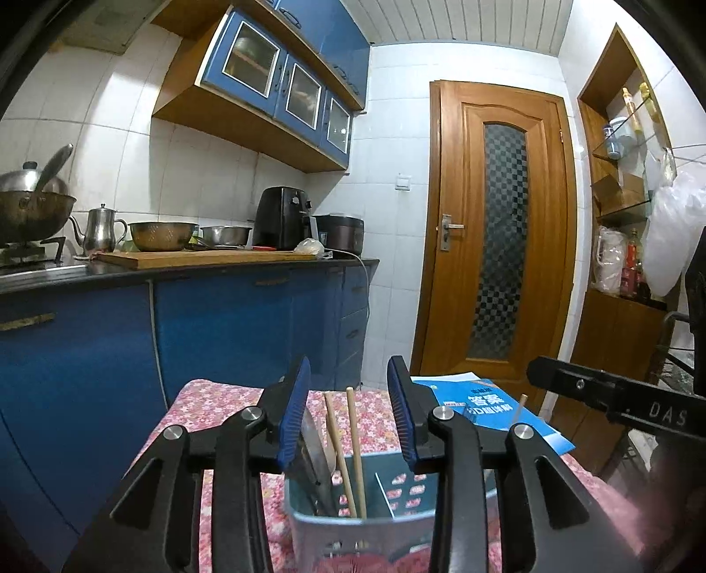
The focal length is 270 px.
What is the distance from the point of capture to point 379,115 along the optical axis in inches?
54.87

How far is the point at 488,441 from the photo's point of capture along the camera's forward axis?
68 millimetres

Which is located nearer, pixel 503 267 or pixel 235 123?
pixel 235 123

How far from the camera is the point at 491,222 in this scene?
1.201 meters

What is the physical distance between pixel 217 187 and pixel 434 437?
4.078ft

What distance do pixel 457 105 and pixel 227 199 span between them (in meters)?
1.284

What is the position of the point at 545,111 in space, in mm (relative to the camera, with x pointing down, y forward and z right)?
(-1051, 983, 1110)

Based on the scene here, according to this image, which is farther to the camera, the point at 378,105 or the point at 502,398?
the point at 378,105

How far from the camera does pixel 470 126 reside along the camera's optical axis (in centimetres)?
113.5

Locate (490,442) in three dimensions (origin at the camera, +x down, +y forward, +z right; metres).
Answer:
(0.046, 0.068, 0.043)

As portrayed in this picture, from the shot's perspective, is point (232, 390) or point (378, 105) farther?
point (378, 105)

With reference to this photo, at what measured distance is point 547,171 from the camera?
1.054m

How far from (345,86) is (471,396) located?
150.0 cm

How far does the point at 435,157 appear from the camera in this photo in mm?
1268

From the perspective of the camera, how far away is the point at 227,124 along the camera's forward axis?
0.830m

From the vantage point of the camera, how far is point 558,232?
3.582 ft

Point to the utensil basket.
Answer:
[353, 529]

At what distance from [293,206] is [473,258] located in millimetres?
875
